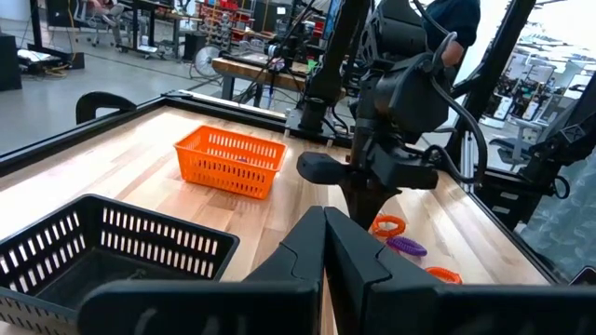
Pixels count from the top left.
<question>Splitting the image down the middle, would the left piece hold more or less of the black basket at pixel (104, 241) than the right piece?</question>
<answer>more</answer>
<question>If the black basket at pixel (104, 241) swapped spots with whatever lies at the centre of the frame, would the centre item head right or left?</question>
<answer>left</answer>
